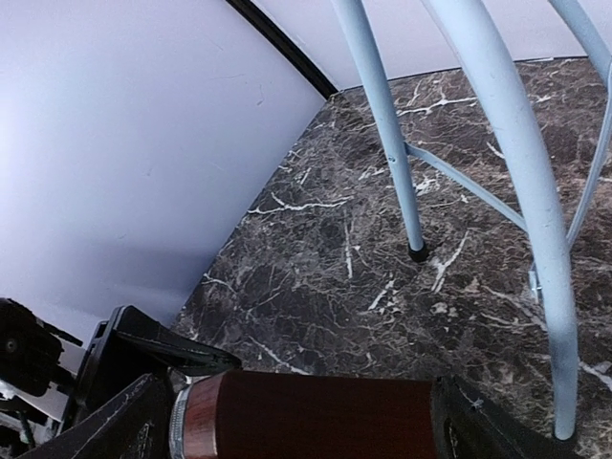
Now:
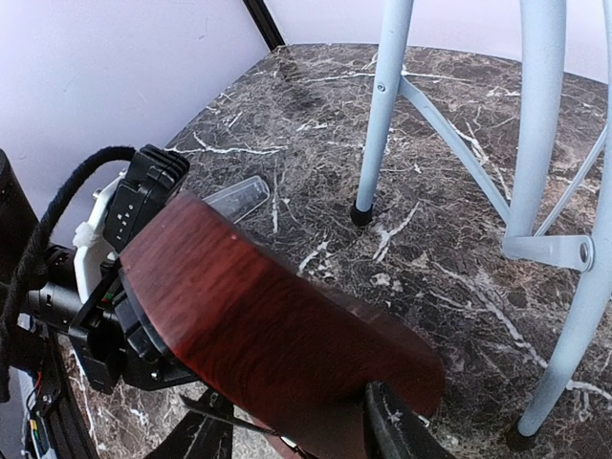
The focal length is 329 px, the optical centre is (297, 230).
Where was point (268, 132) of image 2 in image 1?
[335, 184]
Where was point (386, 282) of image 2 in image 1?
[444, 310]
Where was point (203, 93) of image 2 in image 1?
[273, 153]
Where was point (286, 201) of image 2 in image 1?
[357, 248]
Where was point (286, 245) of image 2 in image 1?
[360, 287]
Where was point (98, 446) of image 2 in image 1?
out of view
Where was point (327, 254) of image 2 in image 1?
[394, 292]
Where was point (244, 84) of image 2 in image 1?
[308, 139]
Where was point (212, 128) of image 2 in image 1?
[287, 187]
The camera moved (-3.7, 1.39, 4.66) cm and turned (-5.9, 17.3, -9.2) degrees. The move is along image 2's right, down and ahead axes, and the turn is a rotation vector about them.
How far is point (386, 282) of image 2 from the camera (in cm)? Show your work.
In image 1: (444, 310)
Lens distortion: too large to triangulate
Depth by eye ≈ 25.5 cm
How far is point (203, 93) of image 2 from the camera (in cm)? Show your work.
In image 1: (273, 153)
Lens distortion: too large to triangulate
Depth by eye ≈ 63.5 cm
